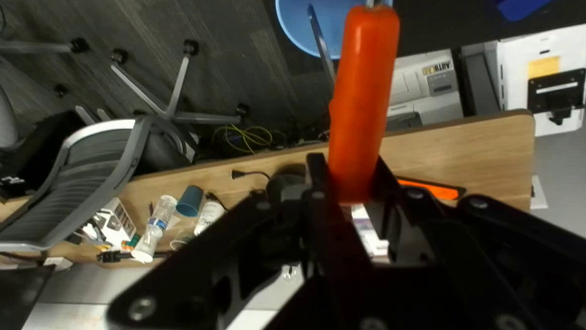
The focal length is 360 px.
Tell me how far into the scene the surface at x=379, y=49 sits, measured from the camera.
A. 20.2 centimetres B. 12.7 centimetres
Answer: B.
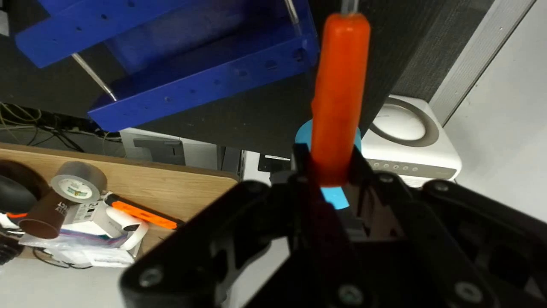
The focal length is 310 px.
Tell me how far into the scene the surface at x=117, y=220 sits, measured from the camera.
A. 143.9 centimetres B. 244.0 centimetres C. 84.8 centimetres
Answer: C.
